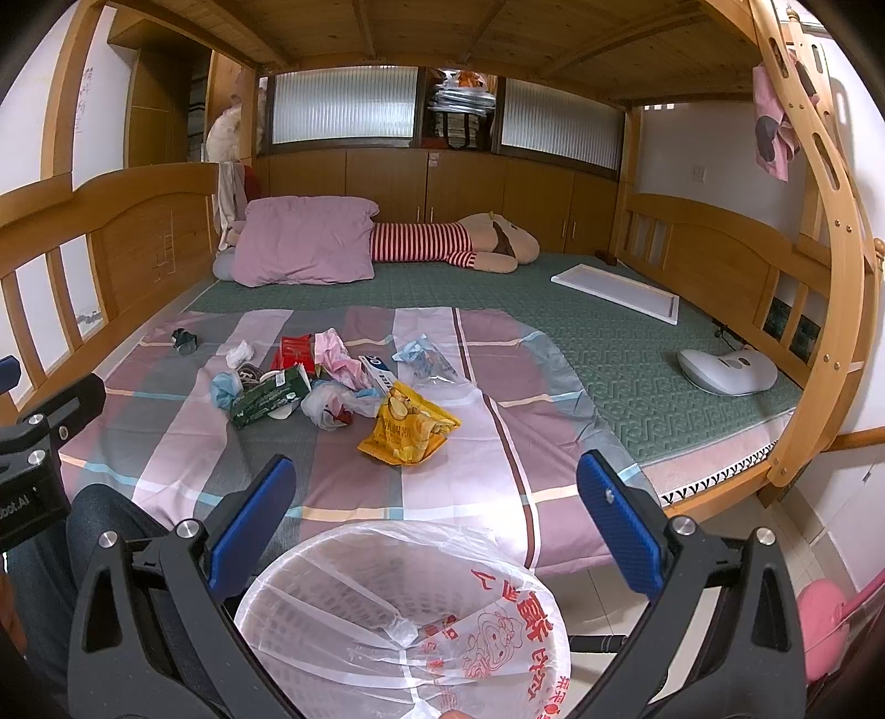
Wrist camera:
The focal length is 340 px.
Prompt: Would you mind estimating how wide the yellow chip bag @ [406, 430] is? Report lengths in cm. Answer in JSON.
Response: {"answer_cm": 9.0}

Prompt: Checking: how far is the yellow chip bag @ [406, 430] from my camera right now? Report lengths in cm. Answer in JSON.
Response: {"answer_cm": 43.8}

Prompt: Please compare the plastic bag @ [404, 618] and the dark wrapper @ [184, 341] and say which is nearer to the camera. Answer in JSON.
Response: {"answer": "plastic bag"}

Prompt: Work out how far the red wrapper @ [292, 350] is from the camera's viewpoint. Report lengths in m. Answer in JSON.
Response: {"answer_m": 0.554}

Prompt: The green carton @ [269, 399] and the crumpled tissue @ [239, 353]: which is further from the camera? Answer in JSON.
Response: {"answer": "crumpled tissue"}

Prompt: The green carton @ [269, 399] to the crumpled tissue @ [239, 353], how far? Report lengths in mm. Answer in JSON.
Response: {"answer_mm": 199}

